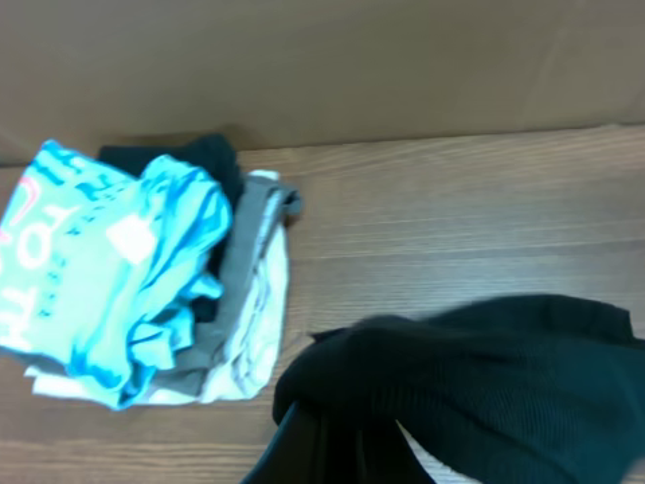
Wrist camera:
From the image, the width of the cloth near 93,276 is estimated at 19.0cm.
Of the cloth near 93,276 and the black fabric garment near 210,153, the one in front from the camera's view is the cloth.
